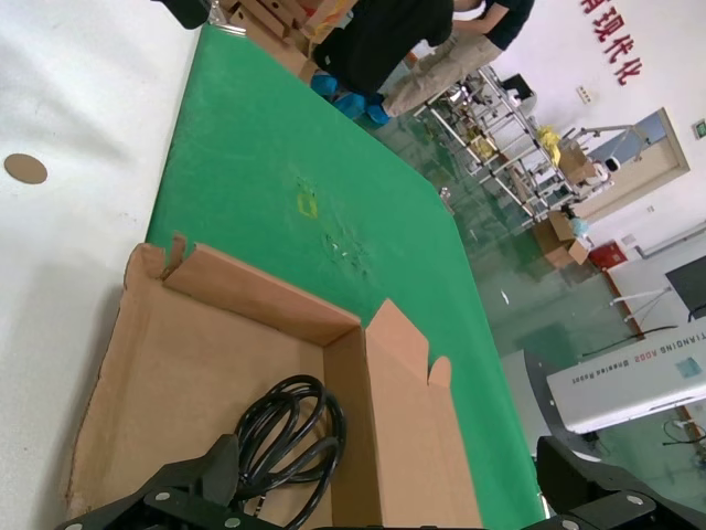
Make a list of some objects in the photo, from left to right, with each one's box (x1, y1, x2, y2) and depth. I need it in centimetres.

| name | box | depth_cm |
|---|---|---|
| open brown cardboard box | [67, 240, 482, 528] | 33.3 |
| black coiled cable | [231, 375, 346, 530] | 35.3 |
| metal frame cart | [415, 66, 577, 226] | 436.1 |
| yellow plastic bag | [468, 129, 495, 161] | 444.9 |
| small cardboard box | [533, 212, 589, 269] | 505.4 |
| yellow plastic bag | [538, 126, 560, 167] | 426.2 |
| small cardboard box | [559, 142, 596, 184] | 466.0 |
| red box | [588, 242, 628, 269] | 635.5 |

